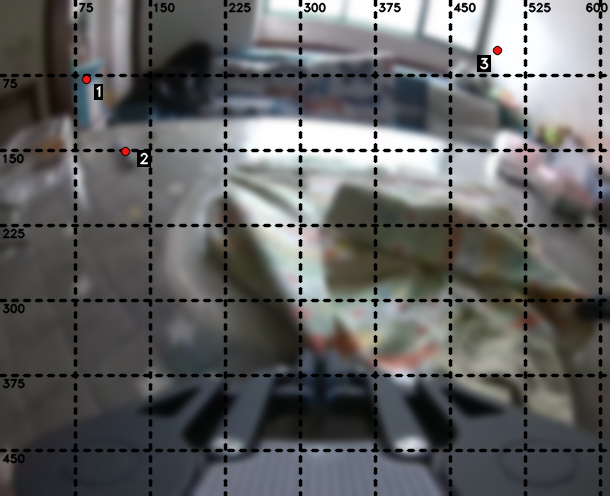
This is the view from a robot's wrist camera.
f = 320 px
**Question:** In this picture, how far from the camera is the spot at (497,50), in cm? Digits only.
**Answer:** 214.2

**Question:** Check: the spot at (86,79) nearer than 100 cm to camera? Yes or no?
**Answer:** no

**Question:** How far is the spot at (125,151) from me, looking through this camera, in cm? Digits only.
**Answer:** 41.7

